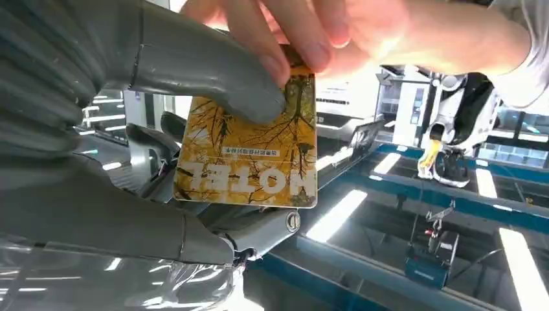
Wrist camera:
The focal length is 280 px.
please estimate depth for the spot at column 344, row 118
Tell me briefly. About 6.37 metres.
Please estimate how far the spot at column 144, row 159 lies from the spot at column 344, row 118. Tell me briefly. Estimated: 4.37 metres.
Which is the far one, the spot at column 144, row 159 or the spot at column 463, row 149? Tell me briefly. Farther: the spot at column 144, row 159
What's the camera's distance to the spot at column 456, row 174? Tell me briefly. Approximately 1.82 metres.
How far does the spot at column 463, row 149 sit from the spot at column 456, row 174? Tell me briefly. roughly 0.19 metres
